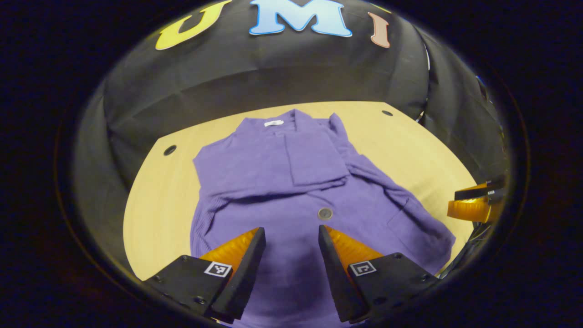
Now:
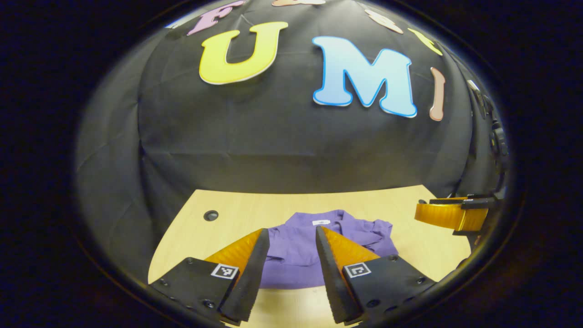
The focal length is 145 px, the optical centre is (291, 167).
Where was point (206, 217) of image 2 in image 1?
[165, 154]
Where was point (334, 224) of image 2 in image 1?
[288, 124]
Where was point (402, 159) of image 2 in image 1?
[350, 71]
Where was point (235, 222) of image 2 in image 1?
[191, 146]
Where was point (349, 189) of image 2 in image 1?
[301, 101]
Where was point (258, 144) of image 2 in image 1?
[204, 73]
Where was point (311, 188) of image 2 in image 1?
[261, 104]
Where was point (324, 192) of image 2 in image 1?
[276, 106]
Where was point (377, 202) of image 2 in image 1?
[334, 110]
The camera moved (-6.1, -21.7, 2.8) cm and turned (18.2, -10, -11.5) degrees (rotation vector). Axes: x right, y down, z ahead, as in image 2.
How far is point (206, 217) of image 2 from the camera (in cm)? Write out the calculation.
Match in image 1: (165, 154)
Lens distortion: too large to triangulate
Estimated depth ≈ 44.9 cm
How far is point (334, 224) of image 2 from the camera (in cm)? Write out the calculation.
Match in image 1: (288, 124)
Lens distortion: too large to triangulate
Estimated depth ≈ 43.3 cm
